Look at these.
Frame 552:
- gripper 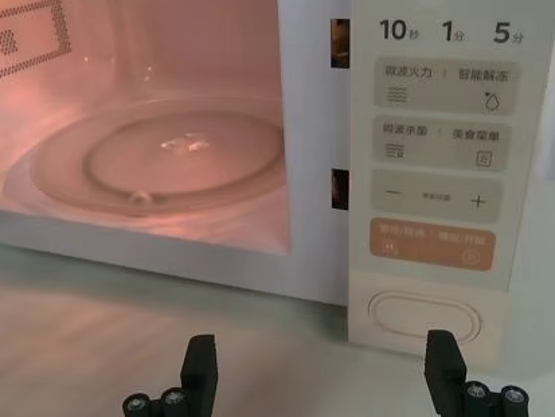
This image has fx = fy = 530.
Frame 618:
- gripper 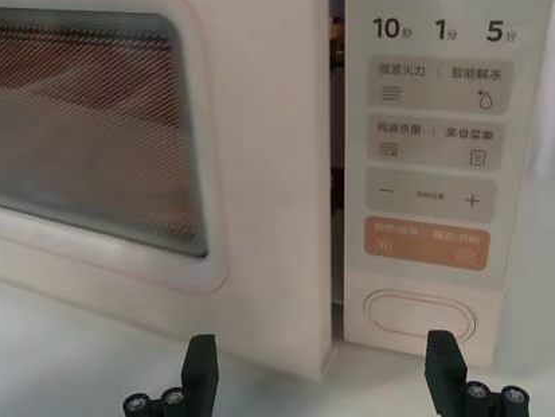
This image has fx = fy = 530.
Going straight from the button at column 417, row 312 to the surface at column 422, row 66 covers 13.0 cm.
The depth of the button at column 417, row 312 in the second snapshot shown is 27.8 cm.
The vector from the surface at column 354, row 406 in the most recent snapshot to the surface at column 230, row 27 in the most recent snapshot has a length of 20.3 cm.
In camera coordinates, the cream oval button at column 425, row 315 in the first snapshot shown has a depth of 27.8 cm.
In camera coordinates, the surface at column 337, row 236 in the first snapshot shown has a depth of 27.3 cm.
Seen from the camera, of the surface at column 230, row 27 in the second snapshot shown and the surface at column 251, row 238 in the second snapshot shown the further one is the surface at column 251, row 238 in the second snapshot shown.
